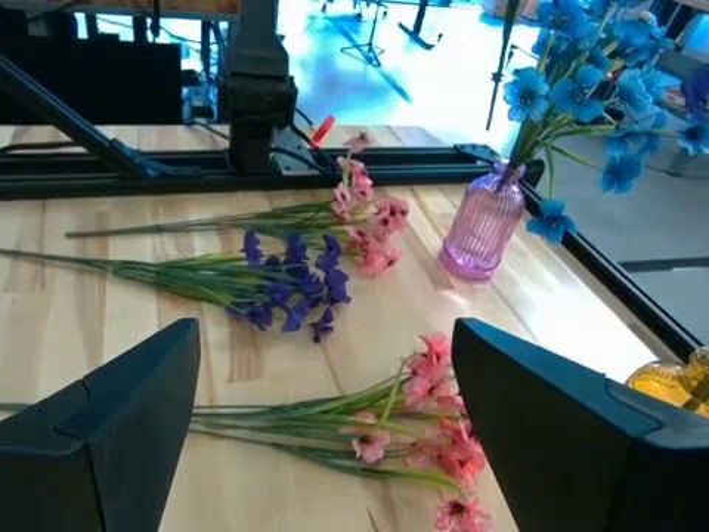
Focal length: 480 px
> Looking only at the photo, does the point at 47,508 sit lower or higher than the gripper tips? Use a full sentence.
In the photo, the point at 47,508 appears lower than the gripper tips.
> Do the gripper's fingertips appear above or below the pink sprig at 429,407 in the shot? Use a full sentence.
In the shot, the gripper's fingertips are above the pink sprig at 429,407.
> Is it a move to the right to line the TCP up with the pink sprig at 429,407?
Yes.
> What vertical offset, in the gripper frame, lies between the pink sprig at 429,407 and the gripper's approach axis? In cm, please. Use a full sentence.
To bring the jaws onto the pink sprig at 429,407 vertically in the wrist view, the gripper should travel 17.3 centimeters down.
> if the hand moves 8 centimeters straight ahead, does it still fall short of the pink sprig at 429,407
Yes.
